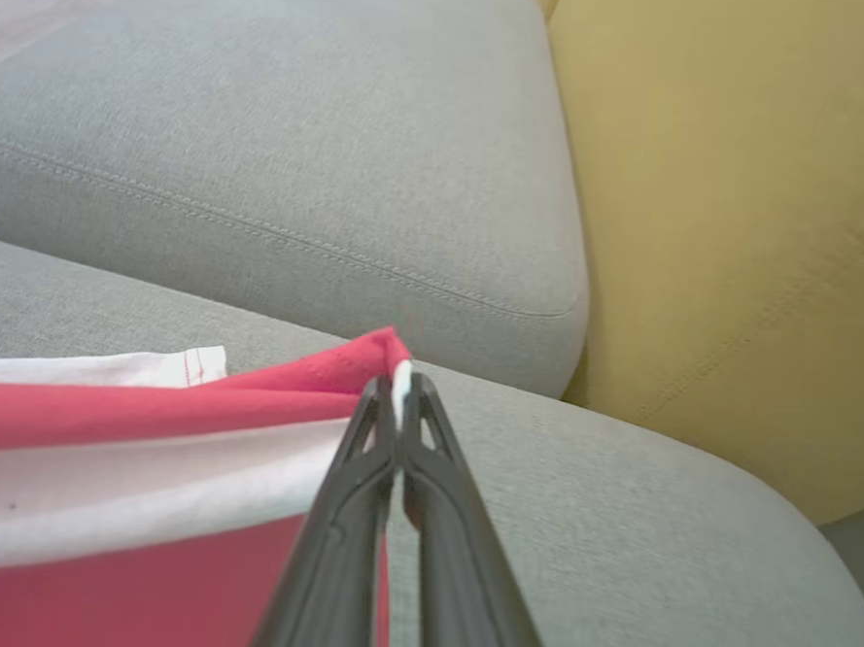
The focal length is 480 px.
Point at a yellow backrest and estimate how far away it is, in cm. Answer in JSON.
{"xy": [787, 92], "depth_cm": 32.8}
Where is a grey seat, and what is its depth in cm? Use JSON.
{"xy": [273, 141], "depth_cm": 37.3}
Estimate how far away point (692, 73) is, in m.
0.448
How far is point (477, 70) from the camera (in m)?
0.588
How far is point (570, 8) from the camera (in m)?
0.921
